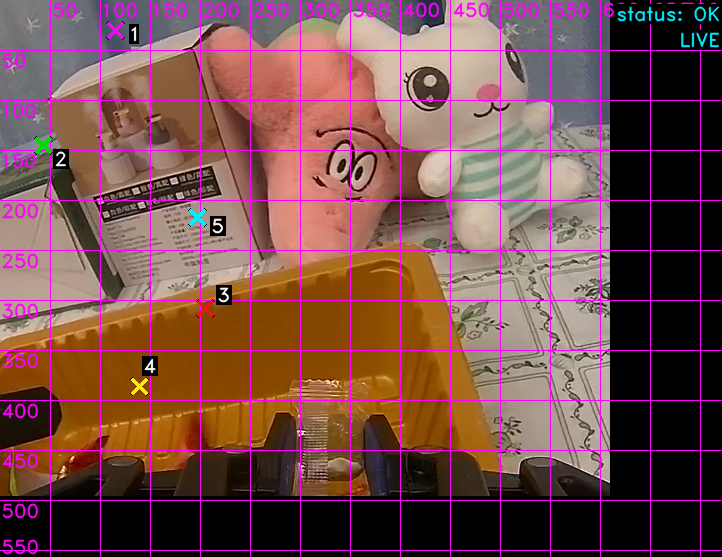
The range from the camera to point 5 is 41 cm.
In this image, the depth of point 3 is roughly 27 cm.
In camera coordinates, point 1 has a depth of 70 cm.
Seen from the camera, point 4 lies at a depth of 29 cm.
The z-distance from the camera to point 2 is 51 cm.
